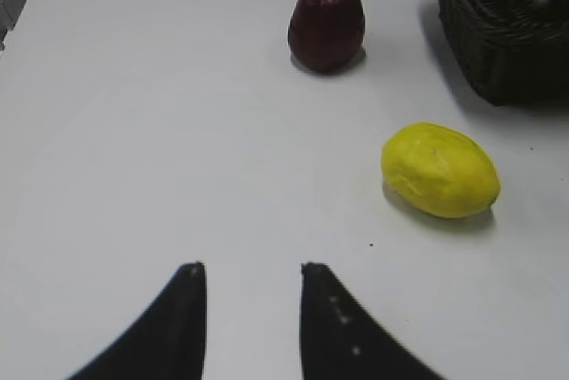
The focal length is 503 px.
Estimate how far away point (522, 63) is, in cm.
37.7
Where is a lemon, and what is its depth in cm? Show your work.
Position in the image: (441, 168)
Edges: (421, 211), (460, 133)
Size in pixels = sqrt((460 - 421)^2 + (211 - 133)^2) = 87 px
Real size: about 5.9 cm
Depth = focal length * real size / size in pixels = 503 * 5.9 / 87 = 34.1 cm
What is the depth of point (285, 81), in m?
0.470
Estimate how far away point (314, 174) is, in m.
0.399
